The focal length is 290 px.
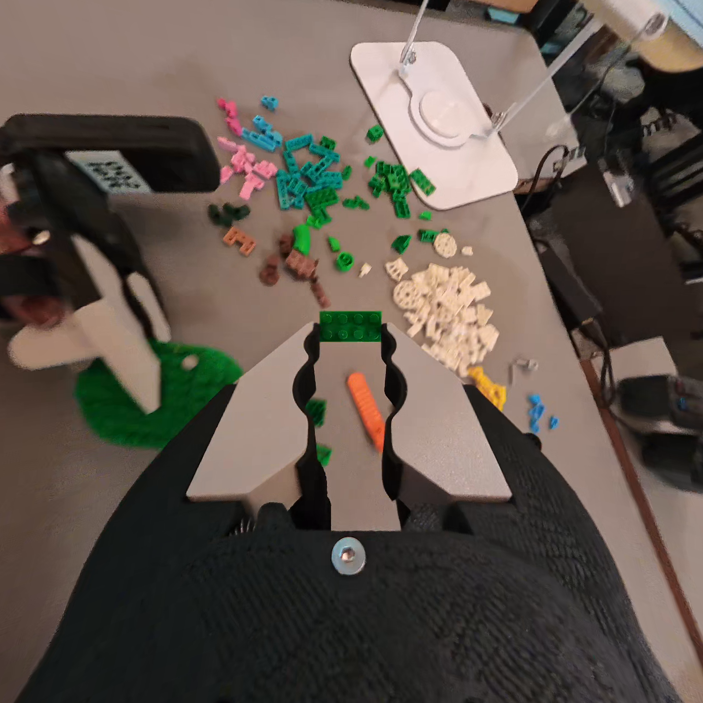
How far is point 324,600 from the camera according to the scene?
1.77 inches

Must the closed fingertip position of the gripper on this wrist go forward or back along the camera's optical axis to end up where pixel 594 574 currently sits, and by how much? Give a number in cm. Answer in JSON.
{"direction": "back", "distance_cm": 10.2}

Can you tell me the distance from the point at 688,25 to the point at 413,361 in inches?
14.35

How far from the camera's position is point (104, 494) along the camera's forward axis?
20.0cm

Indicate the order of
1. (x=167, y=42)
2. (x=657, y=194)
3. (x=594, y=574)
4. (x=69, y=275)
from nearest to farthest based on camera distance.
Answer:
(x=594, y=574), (x=69, y=275), (x=167, y=42), (x=657, y=194)

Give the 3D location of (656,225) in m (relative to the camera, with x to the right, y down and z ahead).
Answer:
(0.380, -0.157, 0.368)

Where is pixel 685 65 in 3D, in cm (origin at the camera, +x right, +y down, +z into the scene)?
(27.7, -23.8, 24.5)

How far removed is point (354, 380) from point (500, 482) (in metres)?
0.201

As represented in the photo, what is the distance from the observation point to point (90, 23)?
0.860 ft

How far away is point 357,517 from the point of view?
24.7 centimetres

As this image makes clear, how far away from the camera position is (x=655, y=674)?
0.135 feet

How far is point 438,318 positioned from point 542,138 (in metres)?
0.360

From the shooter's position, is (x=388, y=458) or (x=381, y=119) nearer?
(x=388, y=458)

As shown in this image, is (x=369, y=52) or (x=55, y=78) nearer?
(x=55, y=78)

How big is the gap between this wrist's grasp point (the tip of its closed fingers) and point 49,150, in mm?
206

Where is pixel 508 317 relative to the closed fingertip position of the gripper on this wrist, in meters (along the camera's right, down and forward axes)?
(0.182, -0.026, 0.188)

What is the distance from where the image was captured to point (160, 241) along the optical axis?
0.799 ft

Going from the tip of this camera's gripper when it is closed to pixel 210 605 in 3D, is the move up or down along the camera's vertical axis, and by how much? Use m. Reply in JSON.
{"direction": "down", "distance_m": 0.052}

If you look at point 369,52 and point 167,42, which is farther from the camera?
point 369,52

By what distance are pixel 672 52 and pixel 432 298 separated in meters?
0.267

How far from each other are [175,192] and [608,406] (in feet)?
1.624

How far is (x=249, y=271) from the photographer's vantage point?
261 millimetres

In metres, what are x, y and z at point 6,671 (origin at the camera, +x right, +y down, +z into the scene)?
(-0.199, 0.185, 0.170)

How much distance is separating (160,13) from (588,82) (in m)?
2.621

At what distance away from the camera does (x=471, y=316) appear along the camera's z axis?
31.6cm

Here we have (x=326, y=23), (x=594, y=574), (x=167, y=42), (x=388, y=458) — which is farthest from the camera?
(x=326, y=23)

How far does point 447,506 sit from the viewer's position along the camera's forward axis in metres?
0.063
